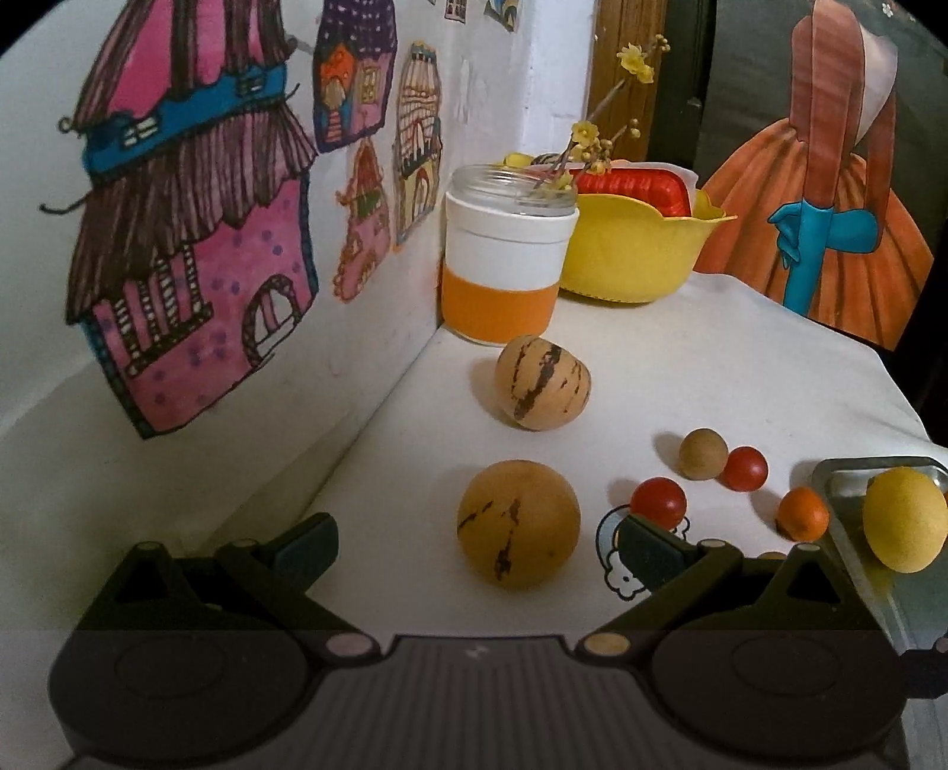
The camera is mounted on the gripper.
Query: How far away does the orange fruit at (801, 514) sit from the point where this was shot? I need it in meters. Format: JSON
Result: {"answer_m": 0.17}
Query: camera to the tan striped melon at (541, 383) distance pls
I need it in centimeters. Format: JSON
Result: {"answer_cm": 20}
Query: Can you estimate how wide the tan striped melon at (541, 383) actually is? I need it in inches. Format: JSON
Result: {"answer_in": 2}
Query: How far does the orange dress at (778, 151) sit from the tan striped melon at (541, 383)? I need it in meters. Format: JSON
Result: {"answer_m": 0.69}
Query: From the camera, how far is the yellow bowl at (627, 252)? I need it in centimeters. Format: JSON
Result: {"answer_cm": 30}
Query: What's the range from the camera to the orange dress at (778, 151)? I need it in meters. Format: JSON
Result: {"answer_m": 0.50}
